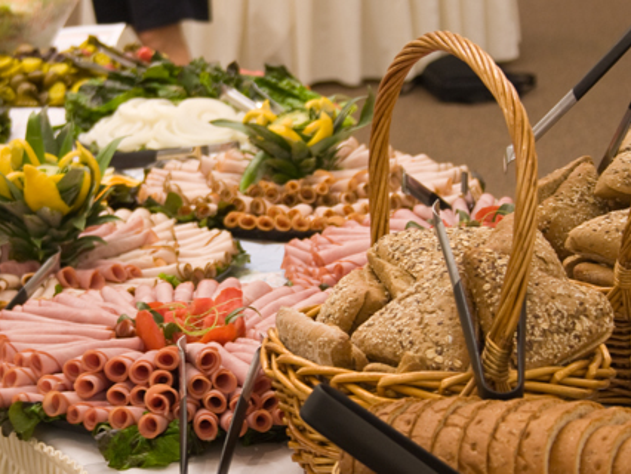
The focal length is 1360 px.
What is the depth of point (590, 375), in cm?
105.8
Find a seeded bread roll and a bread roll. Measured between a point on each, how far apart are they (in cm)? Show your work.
Seeded bread roll: at (547, 310), depth ≈ 108.6 cm
Bread roll: at (314, 339), depth ≈ 111.4 cm
Offset across the image ≈ 18.5 cm
Depth offset = 111.4 − 108.6 = 2.8 cm
Distance = √(offset across the image² + depth offset²) = √(18.5² + 2.8²) = 18.7 cm
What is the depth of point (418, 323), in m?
1.119
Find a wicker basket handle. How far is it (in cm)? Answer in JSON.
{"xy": [523, 179], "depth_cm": 103.7}
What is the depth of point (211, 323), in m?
1.411
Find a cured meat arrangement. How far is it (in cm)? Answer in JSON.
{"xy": [125, 356], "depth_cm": 131.9}
